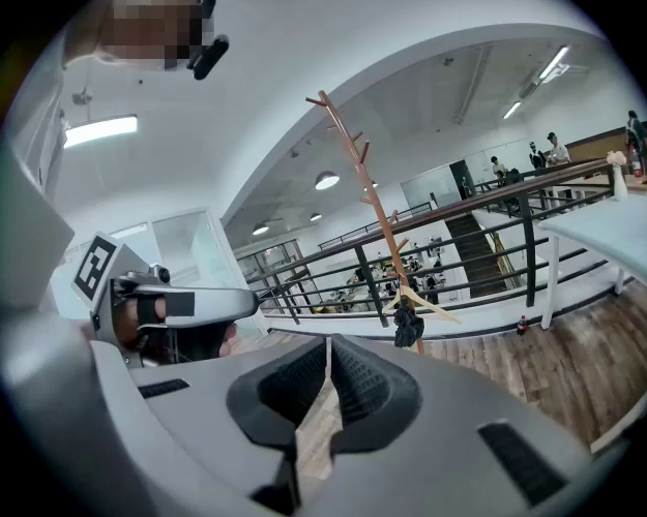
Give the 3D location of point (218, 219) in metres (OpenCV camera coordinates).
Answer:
(-1.899, -0.701, 2.508)

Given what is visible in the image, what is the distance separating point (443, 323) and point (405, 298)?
932 mm

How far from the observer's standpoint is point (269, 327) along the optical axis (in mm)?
2697

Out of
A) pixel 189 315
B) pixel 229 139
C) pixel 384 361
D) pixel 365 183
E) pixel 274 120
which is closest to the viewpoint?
pixel 384 361

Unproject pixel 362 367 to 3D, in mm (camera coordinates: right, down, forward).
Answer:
(21, 58, 72)

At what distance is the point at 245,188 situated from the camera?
2017 millimetres

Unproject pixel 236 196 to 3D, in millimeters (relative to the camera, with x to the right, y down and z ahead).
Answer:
(-1326, -934, 2125)

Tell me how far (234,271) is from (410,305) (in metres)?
2.67

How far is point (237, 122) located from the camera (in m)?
1.65

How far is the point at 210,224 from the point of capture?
2408 millimetres

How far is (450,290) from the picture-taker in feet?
3.49

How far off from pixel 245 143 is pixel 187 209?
4.930ft

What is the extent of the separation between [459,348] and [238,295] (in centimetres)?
155.0

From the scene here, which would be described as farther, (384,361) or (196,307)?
(196,307)

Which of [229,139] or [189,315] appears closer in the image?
[189,315]

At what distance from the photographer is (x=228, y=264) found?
246.4 cm

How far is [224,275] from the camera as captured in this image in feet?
8.74

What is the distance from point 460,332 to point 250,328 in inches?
128.11

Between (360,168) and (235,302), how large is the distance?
671mm

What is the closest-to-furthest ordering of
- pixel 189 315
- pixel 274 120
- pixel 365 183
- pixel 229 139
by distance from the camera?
1. pixel 189 315
2. pixel 365 183
3. pixel 274 120
4. pixel 229 139

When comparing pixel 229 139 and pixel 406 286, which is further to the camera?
pixel 229 139

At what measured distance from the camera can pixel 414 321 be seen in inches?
24.64

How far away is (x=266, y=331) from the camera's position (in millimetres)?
2652
